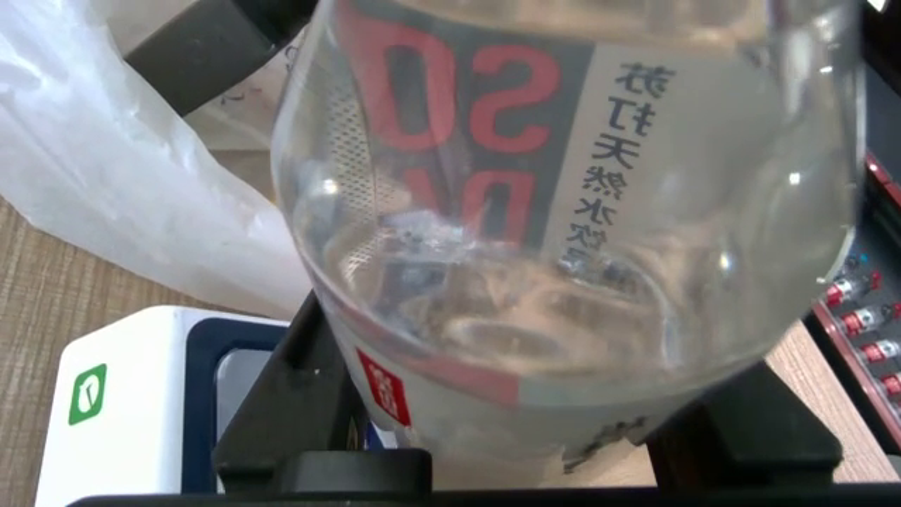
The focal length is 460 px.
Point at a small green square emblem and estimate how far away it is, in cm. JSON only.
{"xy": [86, 392], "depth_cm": 15.0}
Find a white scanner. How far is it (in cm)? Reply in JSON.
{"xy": [141, 421], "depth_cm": 13.6}
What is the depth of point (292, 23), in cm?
20.4
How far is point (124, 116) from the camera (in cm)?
15.0
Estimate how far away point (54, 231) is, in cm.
18.1
